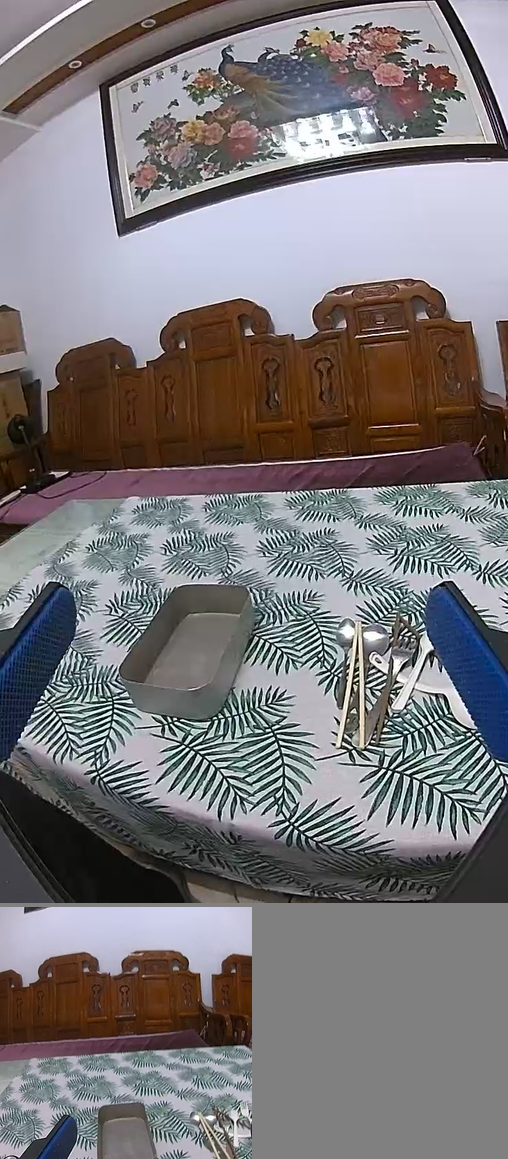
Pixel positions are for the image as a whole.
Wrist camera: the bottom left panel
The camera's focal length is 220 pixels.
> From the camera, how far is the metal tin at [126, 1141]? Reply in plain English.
In camera coordinates, the metal tin at [126, 1141] has a depth of 0.480 m.
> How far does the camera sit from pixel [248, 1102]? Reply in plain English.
Pixel [248, 1102] lies at roughly 0.560 m from the camera.
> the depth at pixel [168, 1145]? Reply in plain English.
The camera sees pixel [168, 1145] at a depth of 0.453 m.
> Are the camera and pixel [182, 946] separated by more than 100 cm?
yes
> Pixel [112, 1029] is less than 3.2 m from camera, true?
yes
